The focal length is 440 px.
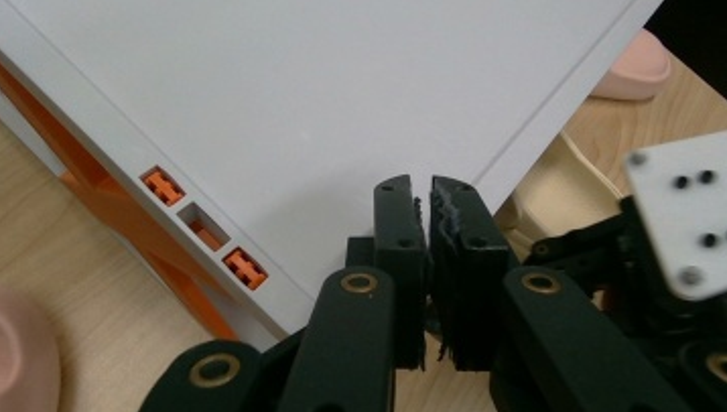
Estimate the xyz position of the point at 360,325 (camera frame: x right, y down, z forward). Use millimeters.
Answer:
(0, 17, 61)

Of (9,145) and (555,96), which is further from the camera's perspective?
(9,145)

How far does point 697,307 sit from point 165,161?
0.18m

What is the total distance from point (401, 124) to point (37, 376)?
19.9 cm

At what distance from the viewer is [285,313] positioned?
9.6 centimetres

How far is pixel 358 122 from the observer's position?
124 mm

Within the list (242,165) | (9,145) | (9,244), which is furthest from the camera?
(9,145)

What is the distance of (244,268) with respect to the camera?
98 mm

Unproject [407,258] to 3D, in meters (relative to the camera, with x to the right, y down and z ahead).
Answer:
(0.008, 0.009, 0.075)

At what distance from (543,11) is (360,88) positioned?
88 mm

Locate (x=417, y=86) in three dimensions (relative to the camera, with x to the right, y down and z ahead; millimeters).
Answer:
(17, -37, 135)

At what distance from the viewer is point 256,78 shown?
4.78 inches

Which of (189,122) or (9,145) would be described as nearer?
(189,122)

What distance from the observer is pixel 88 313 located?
9.43 inches

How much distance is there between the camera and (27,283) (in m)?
0.24

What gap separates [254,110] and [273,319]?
55mm

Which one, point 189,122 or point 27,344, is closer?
point 189,122

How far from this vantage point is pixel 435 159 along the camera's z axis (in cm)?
12.6

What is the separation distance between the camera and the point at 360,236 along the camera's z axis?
0.10 meters

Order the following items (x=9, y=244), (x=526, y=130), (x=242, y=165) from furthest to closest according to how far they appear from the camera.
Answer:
(x=9, y=244) → (x=526, y=130) → (x=242, y=165)

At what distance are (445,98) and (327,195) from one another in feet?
0.17

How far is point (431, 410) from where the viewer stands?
0.857 feet

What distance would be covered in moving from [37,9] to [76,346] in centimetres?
18.3
